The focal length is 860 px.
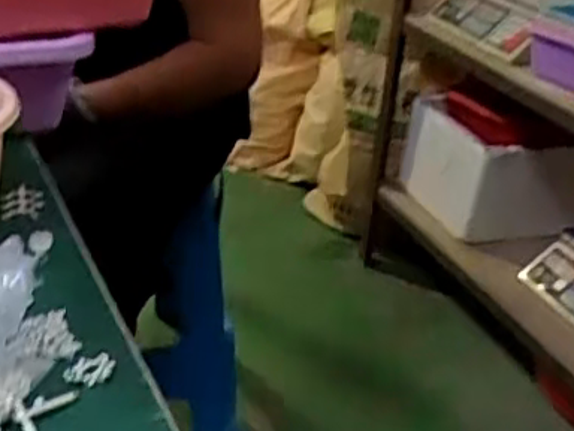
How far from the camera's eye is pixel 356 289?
1.740 meters

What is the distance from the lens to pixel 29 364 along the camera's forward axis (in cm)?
45.2

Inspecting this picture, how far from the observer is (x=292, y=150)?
6.522 feet

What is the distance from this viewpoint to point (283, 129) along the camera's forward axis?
196.8 cm

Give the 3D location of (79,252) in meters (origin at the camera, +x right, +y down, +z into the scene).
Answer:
(-0.140, 0.025, 0.570)

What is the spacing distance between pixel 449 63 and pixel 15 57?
0.950 metres

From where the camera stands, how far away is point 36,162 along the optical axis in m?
0.702

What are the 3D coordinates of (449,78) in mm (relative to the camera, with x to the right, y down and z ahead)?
(268, -227, 1475)

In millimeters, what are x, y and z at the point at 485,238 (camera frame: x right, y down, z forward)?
(335, 40, 1501)

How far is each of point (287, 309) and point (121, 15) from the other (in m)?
1.014

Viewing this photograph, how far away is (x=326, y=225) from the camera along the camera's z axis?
2.029 meters

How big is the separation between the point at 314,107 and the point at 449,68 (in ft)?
1.451

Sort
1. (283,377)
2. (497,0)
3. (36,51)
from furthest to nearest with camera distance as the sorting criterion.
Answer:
(283,377) > (497,0) > (36,51)

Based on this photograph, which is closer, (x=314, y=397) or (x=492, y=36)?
(x=492, y=36)

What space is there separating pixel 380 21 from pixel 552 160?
1.250ft

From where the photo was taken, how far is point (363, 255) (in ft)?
6.099

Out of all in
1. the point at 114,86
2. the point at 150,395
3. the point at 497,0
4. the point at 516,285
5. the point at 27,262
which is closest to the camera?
the point at 150,395

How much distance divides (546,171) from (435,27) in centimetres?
30.6

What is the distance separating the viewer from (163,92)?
103.0 centimetres

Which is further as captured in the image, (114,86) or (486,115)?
(486,115)

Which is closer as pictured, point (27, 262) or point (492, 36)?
point (27, 262)

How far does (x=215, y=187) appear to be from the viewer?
123.6 cm

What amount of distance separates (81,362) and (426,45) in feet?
3.550
